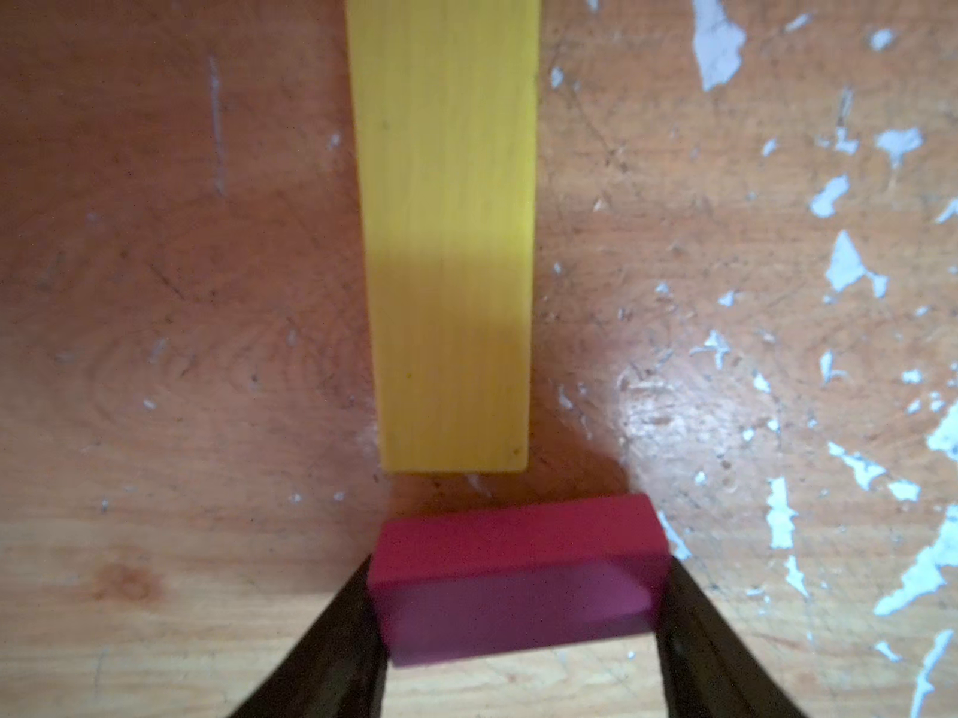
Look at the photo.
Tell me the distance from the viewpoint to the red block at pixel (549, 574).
About 79 mm
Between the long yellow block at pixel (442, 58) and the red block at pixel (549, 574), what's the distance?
About 87 mm
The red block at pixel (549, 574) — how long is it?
About 59 mm
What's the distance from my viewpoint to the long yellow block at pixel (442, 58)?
About 62 mm
